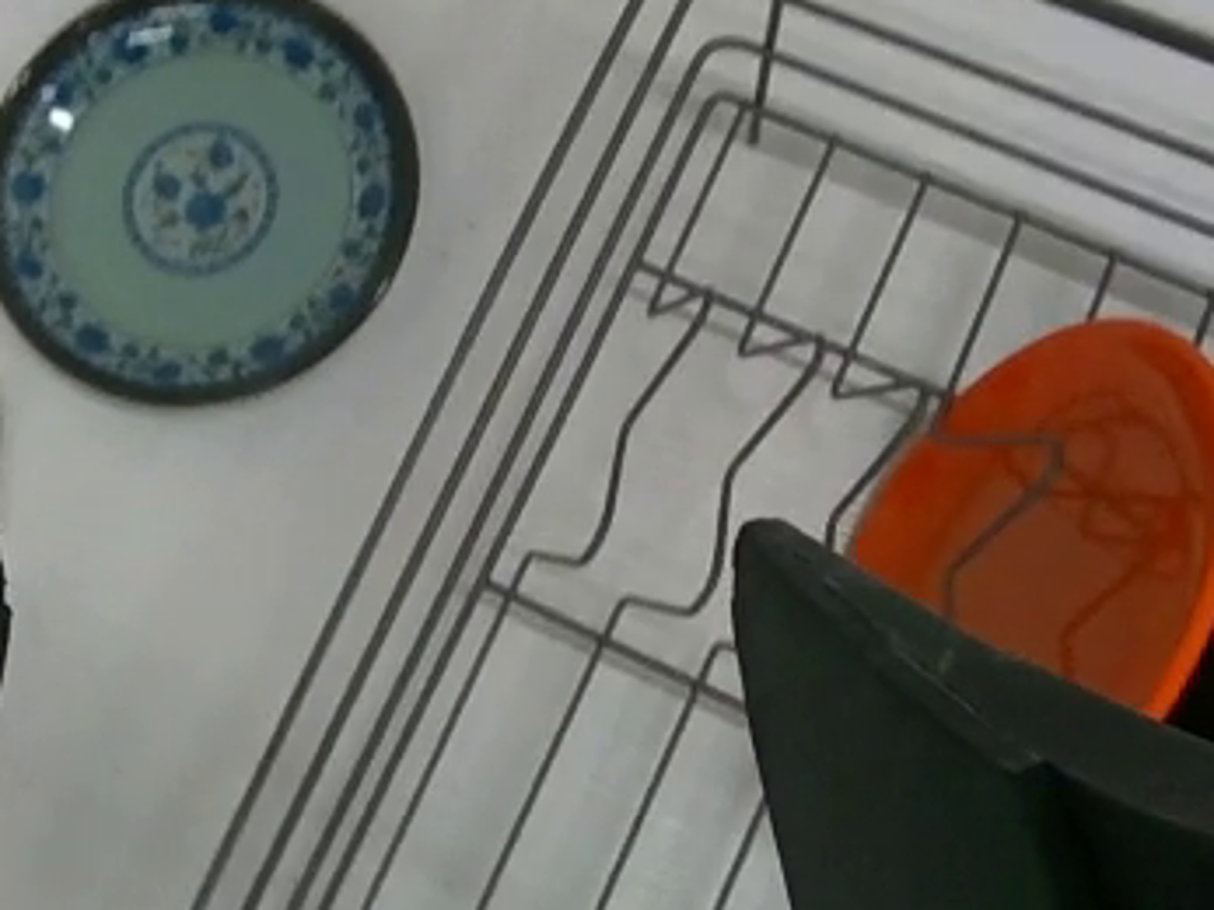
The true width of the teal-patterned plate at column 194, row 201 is 14.7 centimetres.
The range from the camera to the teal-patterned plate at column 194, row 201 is 46.9 centimetres.
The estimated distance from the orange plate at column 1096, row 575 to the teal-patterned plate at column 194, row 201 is 29.7 centimetres.
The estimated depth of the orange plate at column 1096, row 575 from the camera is 31.7 centimetres.
